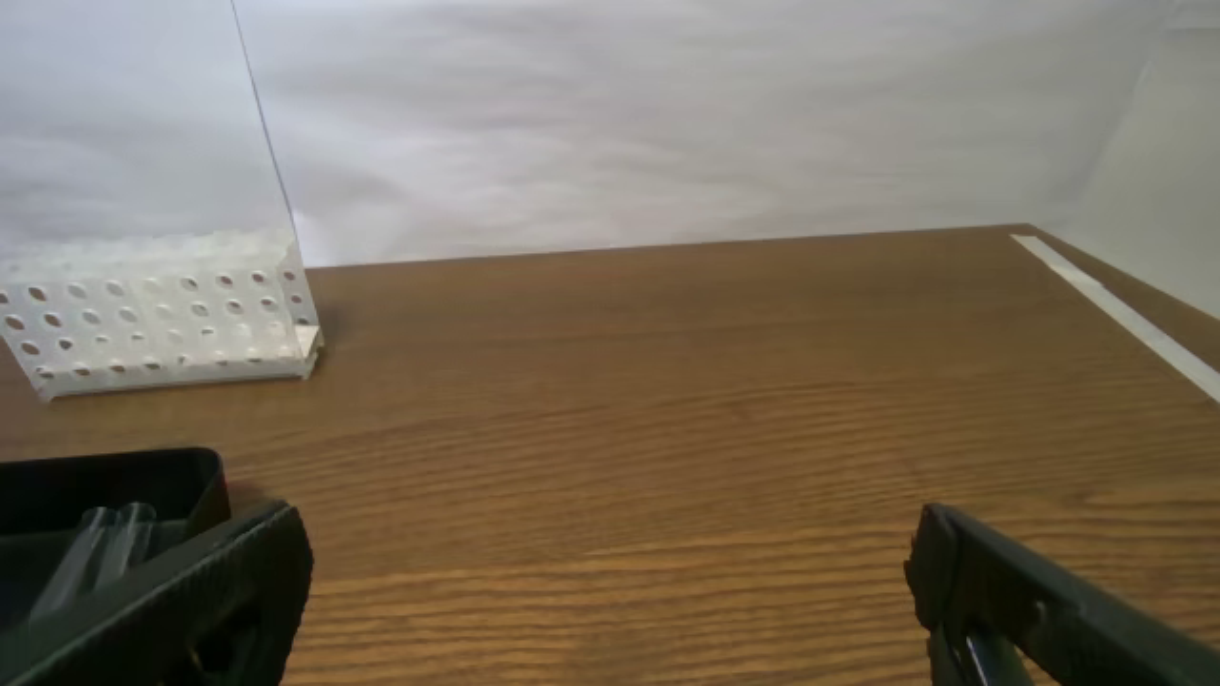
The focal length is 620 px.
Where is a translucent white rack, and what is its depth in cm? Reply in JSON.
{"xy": [134, 313], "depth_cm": 40.9}
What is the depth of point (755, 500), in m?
0.34
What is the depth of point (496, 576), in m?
0.30
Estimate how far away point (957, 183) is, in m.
0.67
